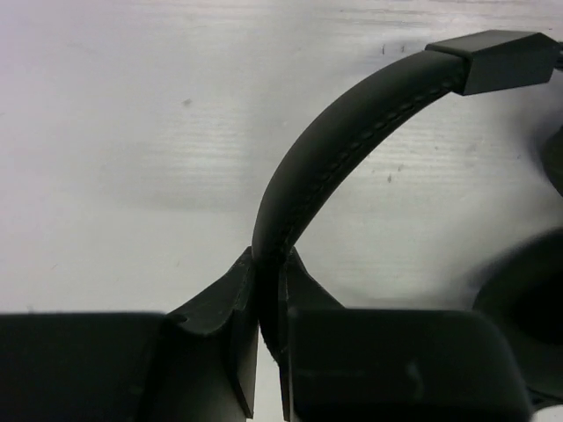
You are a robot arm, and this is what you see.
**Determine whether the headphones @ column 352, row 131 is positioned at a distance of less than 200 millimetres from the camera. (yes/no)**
Yes

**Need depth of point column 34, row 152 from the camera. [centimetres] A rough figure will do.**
Roughly 17 centimetres.

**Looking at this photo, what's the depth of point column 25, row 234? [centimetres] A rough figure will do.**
Depth: 19 centimetres.

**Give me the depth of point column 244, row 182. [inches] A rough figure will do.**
The depth is 7 inches.

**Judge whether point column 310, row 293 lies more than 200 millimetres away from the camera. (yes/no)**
No

